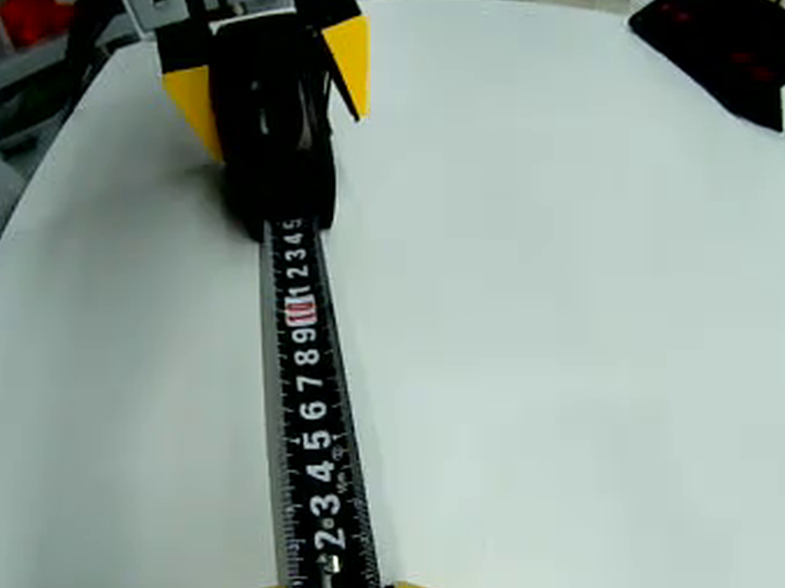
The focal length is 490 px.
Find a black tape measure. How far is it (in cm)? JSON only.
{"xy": [316, 450], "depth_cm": 14.0}
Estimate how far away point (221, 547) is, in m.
0.139
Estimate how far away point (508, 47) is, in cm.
33.9
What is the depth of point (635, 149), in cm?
24.4
